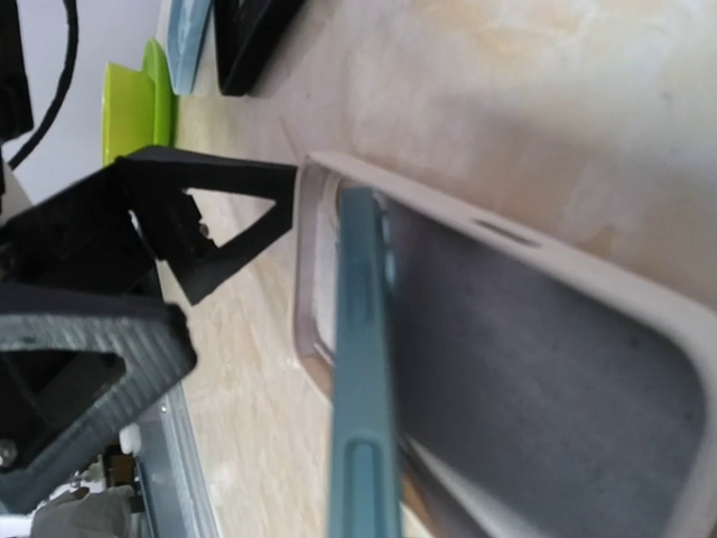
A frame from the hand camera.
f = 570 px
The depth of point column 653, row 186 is 8.7 centimetres.
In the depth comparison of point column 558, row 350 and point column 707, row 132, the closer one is point column 707, row 132.
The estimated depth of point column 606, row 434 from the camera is 9.1 centimetres.
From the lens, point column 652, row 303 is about 8.3 centimetres away.
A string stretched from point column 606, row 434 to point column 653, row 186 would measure 4.3 centimetres.
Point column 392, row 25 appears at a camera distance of 15.6 centimetres.
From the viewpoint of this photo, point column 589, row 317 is 9.5 centimetres away.
